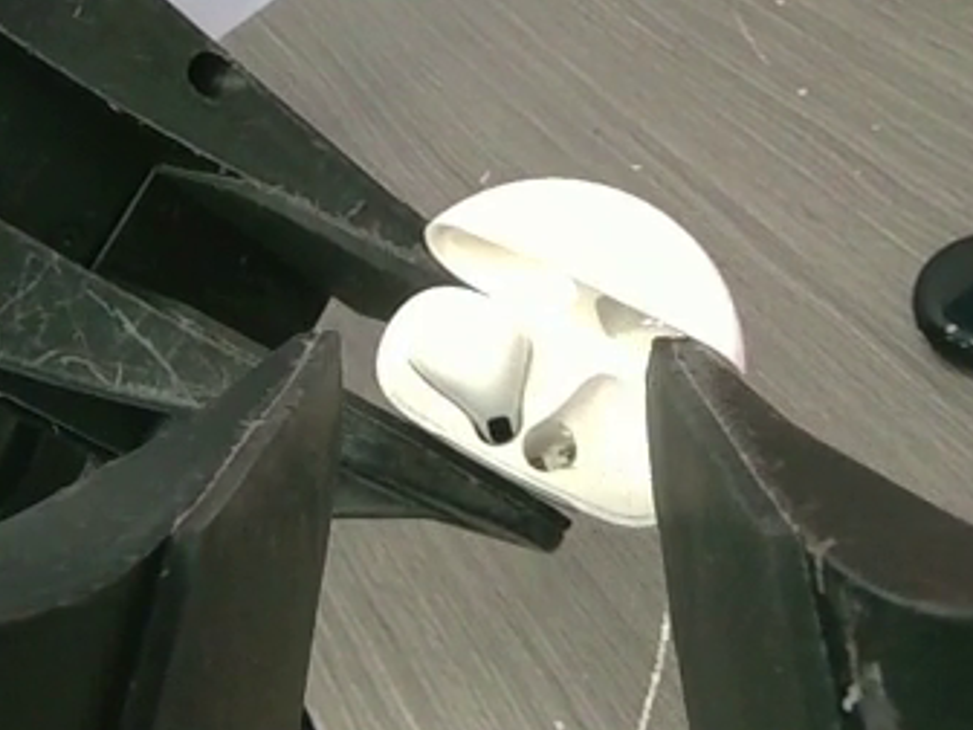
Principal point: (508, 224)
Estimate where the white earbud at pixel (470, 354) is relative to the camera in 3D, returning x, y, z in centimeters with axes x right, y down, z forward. (-0.5, 1.8, 15.4)
